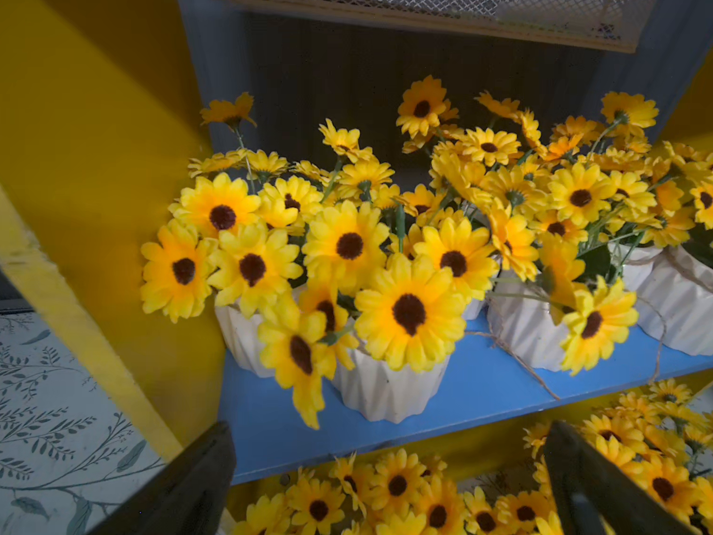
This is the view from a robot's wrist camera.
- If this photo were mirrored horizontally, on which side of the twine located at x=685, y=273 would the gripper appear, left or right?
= right
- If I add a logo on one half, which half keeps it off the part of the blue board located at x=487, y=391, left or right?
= left
